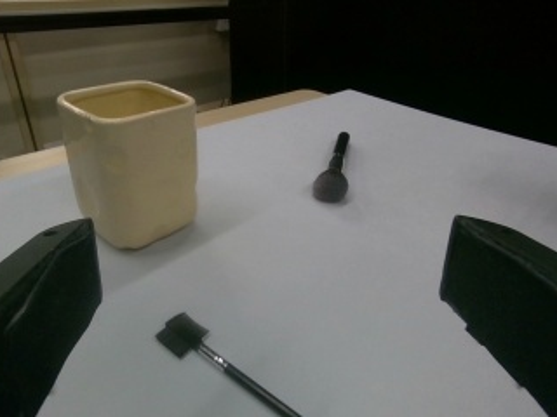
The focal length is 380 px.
[request] The makeup brush at pixel (183, 334) — depth?
Options: 6.4 cm | 44.1 cm | 12.2 cm | 23.2 cm
[reply] 23.2 cm
[request] Tell me the actual length of the cup.
Options: 51.4 cm | 26.0 cm | 13.2 cm
[reply] 13.2 cm
[request] Set the gripper width for the cup: how wide is it?
Options: 9.4 cm | 4.9 cm
[reply] 9.4 cm
[request] Estimate the distance from the camera to the cup.
Options: 24.1 cm | 11.6 cm
[reply] 24.1 cm
